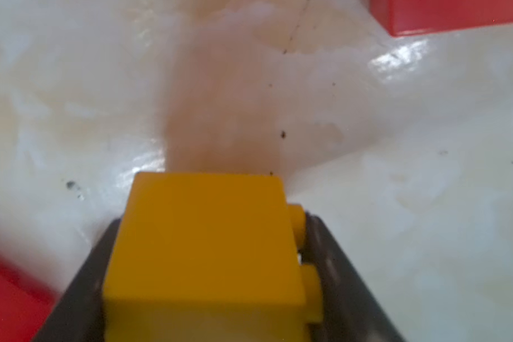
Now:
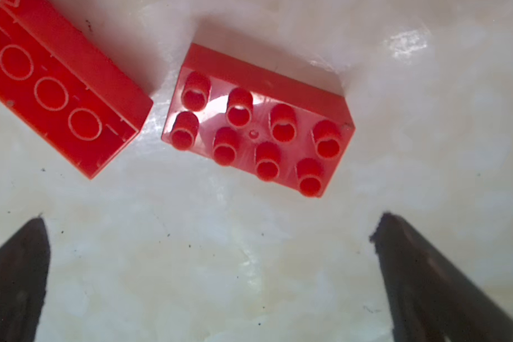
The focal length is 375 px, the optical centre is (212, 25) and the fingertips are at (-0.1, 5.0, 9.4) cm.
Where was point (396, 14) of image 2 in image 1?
[309, 206]
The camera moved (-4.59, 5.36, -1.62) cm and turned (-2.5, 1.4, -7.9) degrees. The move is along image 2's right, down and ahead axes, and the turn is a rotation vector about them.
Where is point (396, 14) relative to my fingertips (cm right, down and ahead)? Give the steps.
Same point in image 1: (309, 206)
Lens distortion: small
Without the rotation = (309, 206) rotated by (2.5, -1.4, 7.9) degrees = (273, 196)
Shift in y = 196 - 14 = 182 px
Pixels from centre = 196 - 25 = 171 px
Depth = (focal length × move down - pixels from centre × move ahead) / shift = (375 × 5.36 - 171 × (-1.62)) / 182 = (2010 - (-277.02)) / 182 = 2287.02 / 182 = 12.6 cm
Right of the camera = (x - centre x) × depth / focal length = (396 - 212) × 12.6 / 375 = 6.2 cm
Down from the camera = (y - centre y) × depth / focal length = (14 - 25) × 12.6 / 375 = -0.4 cm
From the fingertips = (right, down, depth) - fingertips = (6.2, -0.4, 12.6) - (-0.1, 5.0, 9.4) = (6.3, -5.4, 3.2) cm
Is that point where the fingertips would close? no
